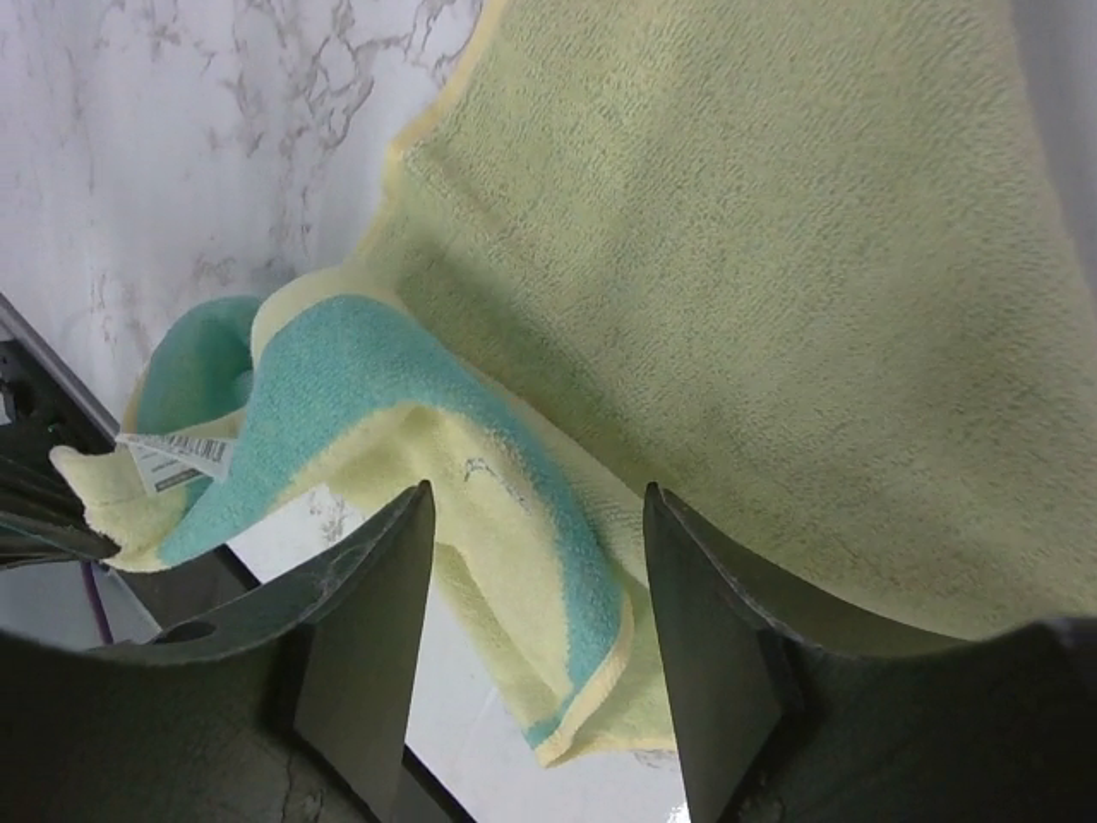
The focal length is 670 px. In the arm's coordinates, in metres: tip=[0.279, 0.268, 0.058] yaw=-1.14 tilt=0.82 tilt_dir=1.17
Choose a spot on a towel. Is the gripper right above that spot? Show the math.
Towel: pixel (744, 252)
Where the gripper would land: (591, 474)
Gap right in the image ≈ 0.026 m
Gap up in the image ≈ 0.053 m
Image right, in the arm's axes = (cos(yaw), sin(yaw)) = (cos(-1.14), sin(-1.14)) = (0.418, -0.909)
Image up, in the arm's axes = (-sin(yaw), cos(yaw)) = (0.909, 0.418)
Move = gap right × image right + gap up × image up = 0.026 × (0.418, -0.909) + 0.053 × (0.909, 0.418) = (0.059, -0.001) m
New position = tip + move = (0.279, 0.268) + (0.059, -0.001) = (0.338, 0.267) m
Distance to move = √(0.059² + (-0.001)²) = 0.059 m
Lined up (within 0.02 m)? 0.059 ≥ 0.02, so no
